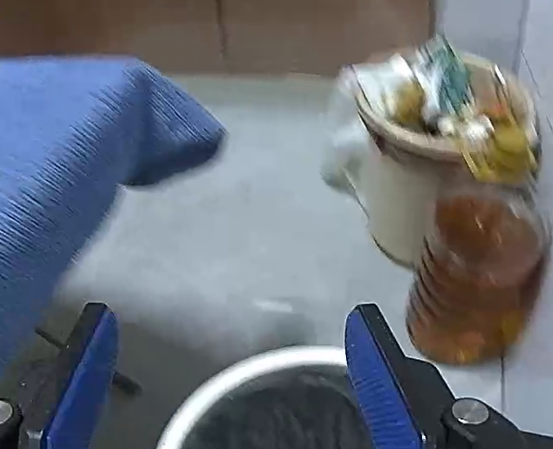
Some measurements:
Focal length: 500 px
What distance is the spot at pixel (9, 205) from the camera at?
Answer: Around 0.287 m
Please tell me the depth of the spot at pixel (124, 368) as seen from the camera.
Answer: Around 0.721 m
How far back from the lens is the spot at pixel (120, 420)?
Answer: Around 0.660 m
Can you tell how much farther the camera is from the spot at pixel (138, 2) than from the spot at pixel (543, 102)?
Answer: Around 0.413 m
i need the depth for the spot at pixel (44, 11)
Answer: Around 1.058 m
Can you tell how far the spot at pixel (498, 117) is from the camera?
Answer: Around 0.545 m
